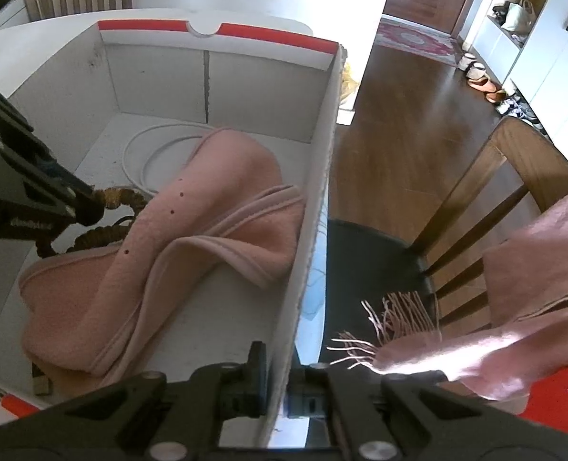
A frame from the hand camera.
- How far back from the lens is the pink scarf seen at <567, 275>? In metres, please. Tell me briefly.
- About 0.310 m from the camera.
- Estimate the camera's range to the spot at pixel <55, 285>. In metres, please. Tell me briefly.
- 0.170 m from the camera.
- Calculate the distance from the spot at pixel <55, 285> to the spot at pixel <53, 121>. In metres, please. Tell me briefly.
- It comes to 0.139 m.
